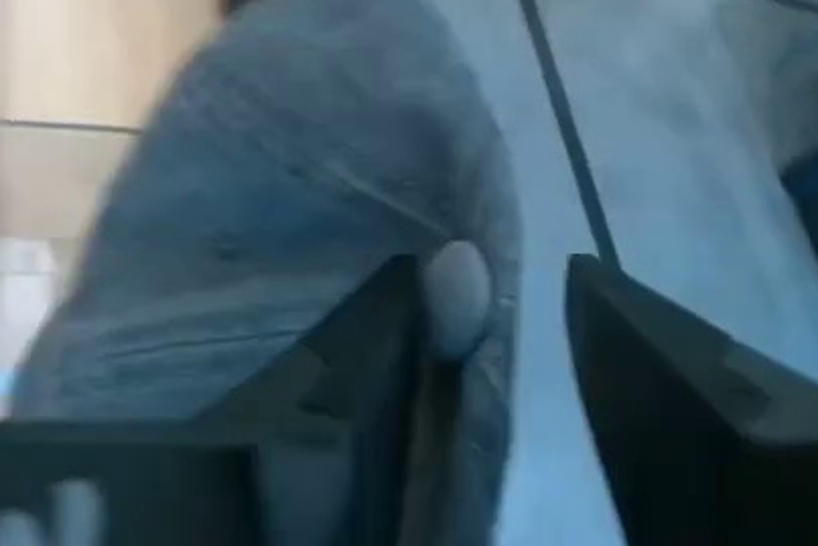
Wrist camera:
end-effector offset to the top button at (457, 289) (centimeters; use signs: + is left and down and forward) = 1, -1, -2
